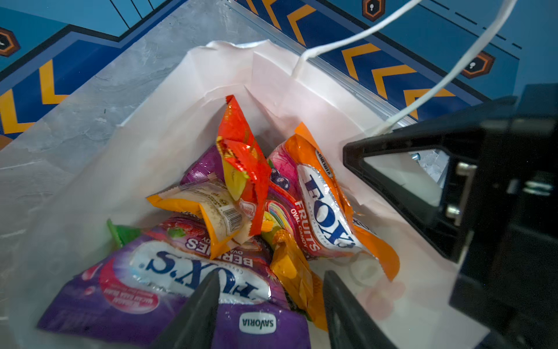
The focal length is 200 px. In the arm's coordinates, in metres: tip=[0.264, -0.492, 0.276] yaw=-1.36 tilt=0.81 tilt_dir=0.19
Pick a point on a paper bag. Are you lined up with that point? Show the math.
Paper bag: pixel (165, 135)
Spot straight below the gripper: (268, 268)
Error right in the image ~ -0.079 m
Error up in the image ~ 0.093 m
Image right, in the arm's axes = (cos(yaw), sin(yaw)) = (cos(-1.36), sin(-1.36)) = (0.209, -0.978)
Image up, in the arm's axes = (-sin(yaw), cos(yaw)) = (0.978, 0.209)
Move = error right * image right + error up * image up = -0.079 * (0.209, -0.978) + 0.093 * (0.978, 0.209) = (0.074, 0.097) m
Target = tip + move = (0.264, -0.492) + (0.074, 0.097) = (0.338, -0.395) m
Distance to move = sqrt(0.074**2 + 0.097**2) = 0.122 m
Lined up (within 0.02 m)? 0.122 >= 0.02, so no
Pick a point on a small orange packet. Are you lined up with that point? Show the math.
Small orange packet: pixel (247, 170)
Spot straight below the gripper: (268, 268)
Error right in the image ~ -0.016 m
Error up in the image ~ 0.065 m
Image right, in the arm's axes = (cos(yaw), sin(yaw)) = (cos(-1.36), sin(-1.36)) = (0.209, -0.978)
Image up, in the arm's axes = (-sin(yaw), cos(yaw)) = (0.978, 0.209)
Move = error right * image right + error up * image up = -0.016 * (0.209, -0.978) + 0.065 * (0.978, 0.209) = (0.060, 0.029) m
Target = tip + move = (0.264, -0.492) + (0.060, 0.029) = (0.324, -0.463) m
Distance to move = sqrt(0.060**2 + 0.029**2) = 0.067 m
Lined up (within 0.02 m)? 0.067 >= 0.02, so no
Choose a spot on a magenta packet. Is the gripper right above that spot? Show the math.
Magenta packet: pixel (119, 303)
Spot straight below the gripper: (268, 268)
Error right in the image ~ -0.074 m
Error up in the image ~ -0.009 m
Image right, in the arm's axes = (cos(yaw), sin(yaw)) = (cos(-1.36), sin(-1.36)) = (0.209, -0.978)
Image up, in the arm's axes = (-sin(yaw), cos(yaw)) = (0.978, 0.209)
Move = error right * image right + error up * image up = -0.074 * (0.209, -0.978) + (-0.009) * (0.978, 0.209) = (-0.024, 0.070) m
Target = tip + move = (0.264, -0.492) + (-0.024, 0.070) = (0.240, -0.422) m
Distance to move = sqrt((-0.024)**2 + 0.070**2) = 0.074 m
Lined up (within 0.02 m)? 0.074 >= 0.02, so no
